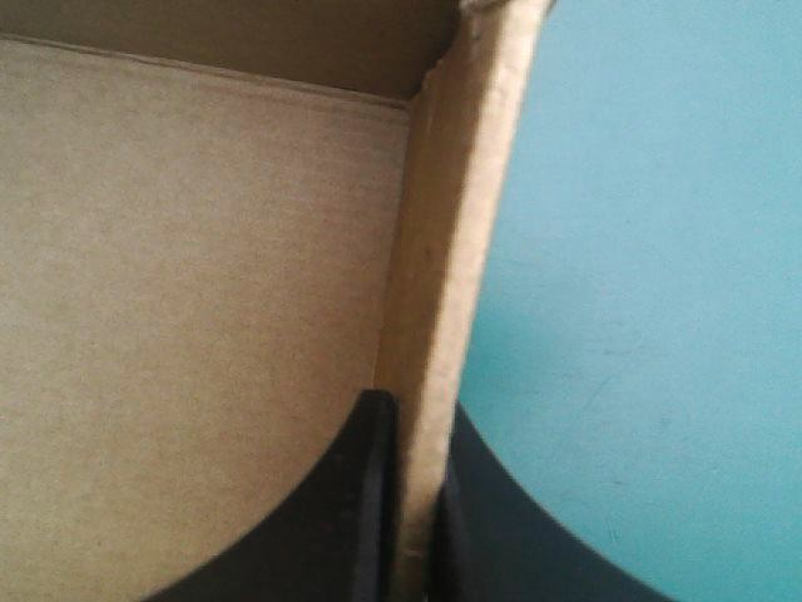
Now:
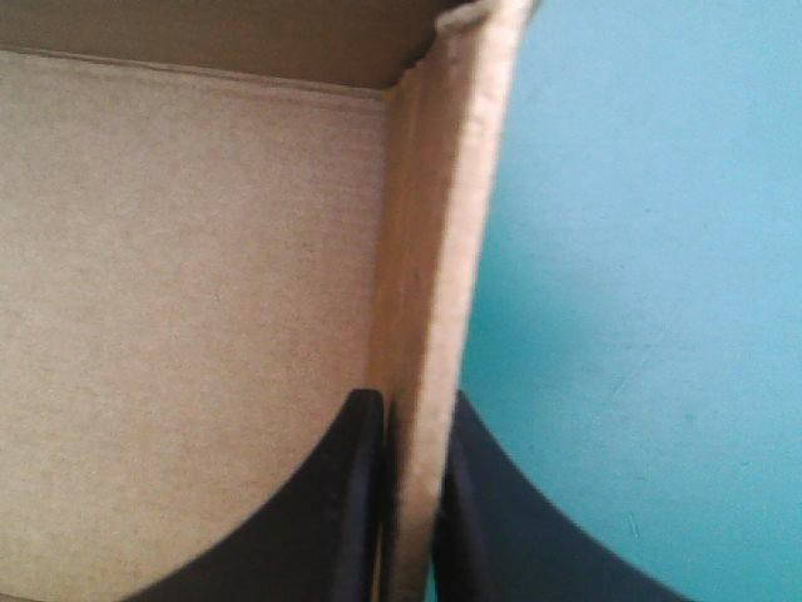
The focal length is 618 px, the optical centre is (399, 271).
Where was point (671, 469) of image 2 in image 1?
[647, 473]
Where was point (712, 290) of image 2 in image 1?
[687, 299]
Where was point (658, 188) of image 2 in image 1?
[639, 201]
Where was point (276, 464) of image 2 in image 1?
[259, 469]
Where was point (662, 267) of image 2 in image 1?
[641, 276]
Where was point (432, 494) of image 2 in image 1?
moved
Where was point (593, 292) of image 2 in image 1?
[577, 299]
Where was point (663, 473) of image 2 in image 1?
[640, 476]
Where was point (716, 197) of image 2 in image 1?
[691, 211]
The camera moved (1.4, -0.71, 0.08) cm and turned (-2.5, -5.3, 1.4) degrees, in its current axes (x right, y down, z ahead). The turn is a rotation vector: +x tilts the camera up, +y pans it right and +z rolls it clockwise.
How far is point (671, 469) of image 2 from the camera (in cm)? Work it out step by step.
In image 1: (647, 473)
Lens distortion: small
Without the rotation = (647, 473) rotated by (2.5, 5.3, -1.4) degrees = (717, 445)
Parallax in x = 717 - 671 = 46 px
Pixels from centre = 717 - 399 = 318 px
Depth = (focal length × move right - pixels from centre × move ahead) / parallax = (618 × 1.4 - 318 × 0.08) / 46 = (865.2 - 25.44) / 46 = 839.76 / 46 = 18.3 cm
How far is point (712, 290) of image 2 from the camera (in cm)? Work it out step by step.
In image 1: (687, 299)
Lens distortion: small
Without the rotation = (687, 299) rotated by (2.5, 5.3, -1.4) degrees = (760, 265)
Parallax in x = 760 - 712 = 48 px
Pixels from centre = 760 - 399 = 361 px
Depth = (focal length × move right - pixels from centre × move ahead) / parallax = (618 × 1.4 - 361 × 0.08) / 48 = (865.2 - 28.88) / 48 = 836.32 / 48 = 17.4 cm
